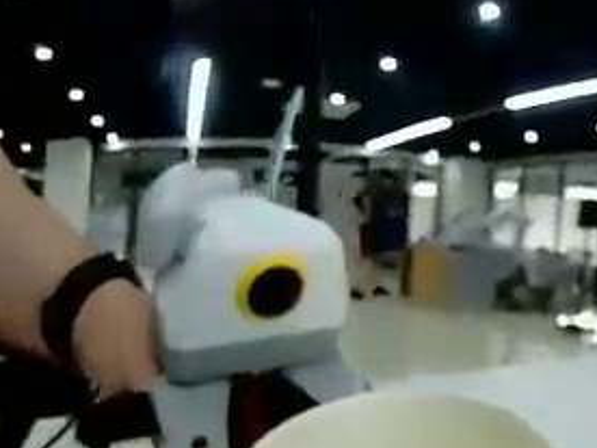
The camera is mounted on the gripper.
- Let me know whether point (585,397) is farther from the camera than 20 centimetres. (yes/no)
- Yes.
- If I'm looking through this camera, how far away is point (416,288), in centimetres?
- That's 520.1 centimetres.
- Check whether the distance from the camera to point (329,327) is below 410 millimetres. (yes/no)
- Yes.
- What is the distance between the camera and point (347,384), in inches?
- The camera is 7.3 inches from point (347,384).
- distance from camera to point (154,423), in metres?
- Close to 0.162 metres.
